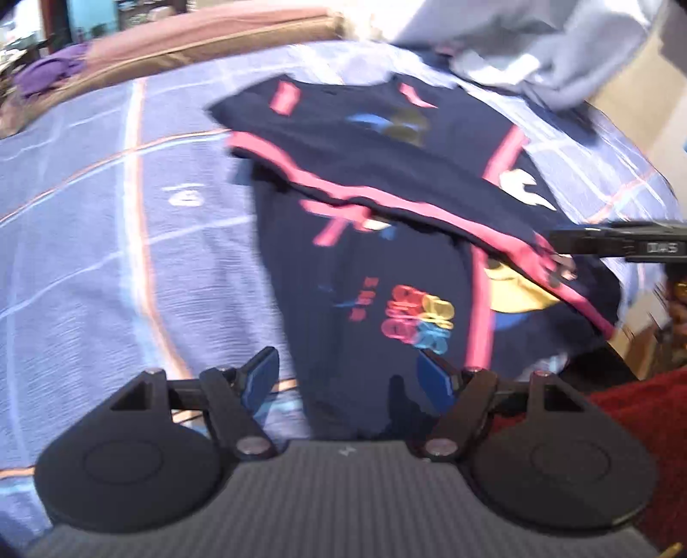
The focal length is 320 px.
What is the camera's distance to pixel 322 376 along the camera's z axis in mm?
179

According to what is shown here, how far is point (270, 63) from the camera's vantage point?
44.1 cm

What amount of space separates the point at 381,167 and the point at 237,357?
0.716 feet

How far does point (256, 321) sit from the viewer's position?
210 mm

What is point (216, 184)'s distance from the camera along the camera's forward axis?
0.286m

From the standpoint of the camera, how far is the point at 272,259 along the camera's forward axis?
0.795ft

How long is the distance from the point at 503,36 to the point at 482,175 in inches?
18.86

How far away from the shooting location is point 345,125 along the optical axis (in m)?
0.330

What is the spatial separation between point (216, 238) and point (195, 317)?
0.076 metres

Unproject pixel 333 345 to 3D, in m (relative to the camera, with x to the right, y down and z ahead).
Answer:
(-0.008, 0.041, 0.189)

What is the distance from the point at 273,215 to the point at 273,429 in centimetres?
17.4

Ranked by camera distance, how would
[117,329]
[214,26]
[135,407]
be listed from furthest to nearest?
[214,26] → [117,329] → [135,407]

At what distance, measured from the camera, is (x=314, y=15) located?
832 millimetres

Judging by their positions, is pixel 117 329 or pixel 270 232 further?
pixel 270 232

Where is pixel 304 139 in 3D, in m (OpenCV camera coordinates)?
(-0.043, -0.139, 0.301)

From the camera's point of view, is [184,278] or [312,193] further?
[312,193]

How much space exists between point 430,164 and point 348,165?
85 mm

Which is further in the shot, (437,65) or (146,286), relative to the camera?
(437,65)

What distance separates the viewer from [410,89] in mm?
421

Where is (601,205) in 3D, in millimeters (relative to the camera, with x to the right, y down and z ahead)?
(380, -107, 357)

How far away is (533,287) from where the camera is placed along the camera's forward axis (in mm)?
244

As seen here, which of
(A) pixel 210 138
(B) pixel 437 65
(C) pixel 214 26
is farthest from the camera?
(C) pixel 214 26

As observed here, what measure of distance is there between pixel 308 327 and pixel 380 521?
0.532 ft
